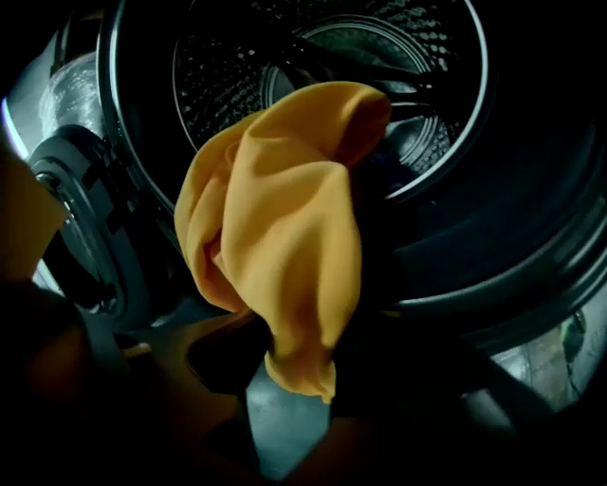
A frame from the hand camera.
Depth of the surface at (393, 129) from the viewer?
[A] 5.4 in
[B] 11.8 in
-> [B] 11.8 in
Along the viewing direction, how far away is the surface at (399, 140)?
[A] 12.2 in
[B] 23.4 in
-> [A] 12.2 in
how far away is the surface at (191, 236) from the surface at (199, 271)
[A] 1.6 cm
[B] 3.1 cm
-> [B] 3.1 cm
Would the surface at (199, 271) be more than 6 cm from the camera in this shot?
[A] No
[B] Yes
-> [B] Yes
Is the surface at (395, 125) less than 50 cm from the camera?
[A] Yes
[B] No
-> [A] Yes
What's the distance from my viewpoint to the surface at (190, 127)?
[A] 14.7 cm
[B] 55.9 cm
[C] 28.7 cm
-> [A] 14.7 cm
